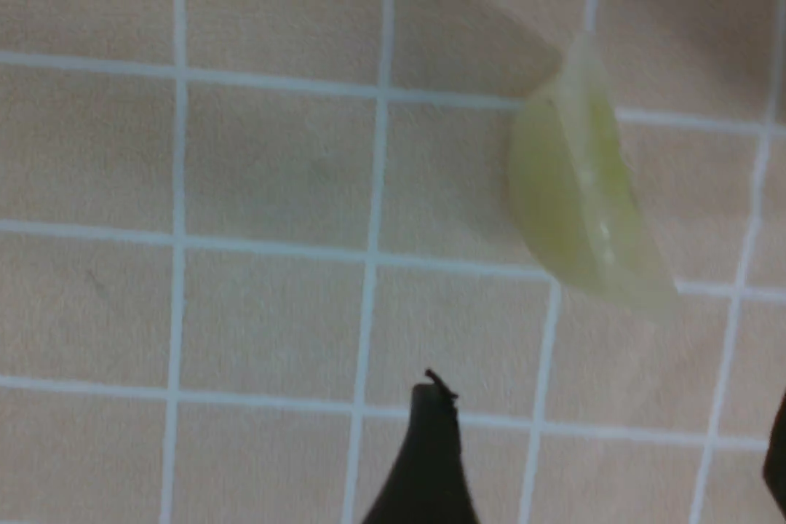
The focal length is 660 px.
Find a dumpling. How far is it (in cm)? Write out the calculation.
Pixel: (581, 204)
Edges: (505, 214), (630, 173)
Size in pixels = √((630 - 505)² + (214 - 173)²) = 132 px
Actual size ≈ 3.4 cm
Distance from the camera = focal length × actual size / size in pixels = 660 × 3.4 / 132 = 17.0 cm
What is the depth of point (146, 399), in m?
0.173
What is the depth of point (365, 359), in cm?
17.5
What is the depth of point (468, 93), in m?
0.165
